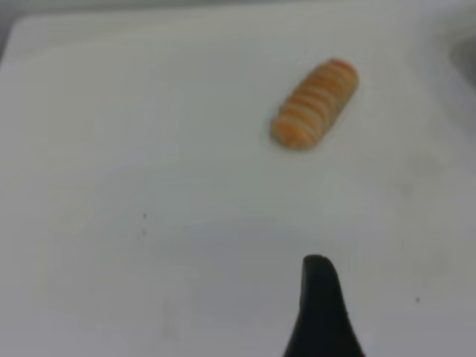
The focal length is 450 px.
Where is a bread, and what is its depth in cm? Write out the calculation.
Pixel: (309, 111)
Edges: (295, 89), (335, 119)
Apparent size = √((335 - 295)² + (119 - 89)²) = 50 px
Actual size ≈ 6.2 cm
Distance from the camera = focal length × actual size / apparent size = 450 × 6.2 / 50 = 55.8 cm
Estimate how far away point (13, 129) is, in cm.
57.2
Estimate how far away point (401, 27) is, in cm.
67.0
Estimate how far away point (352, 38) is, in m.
0.66
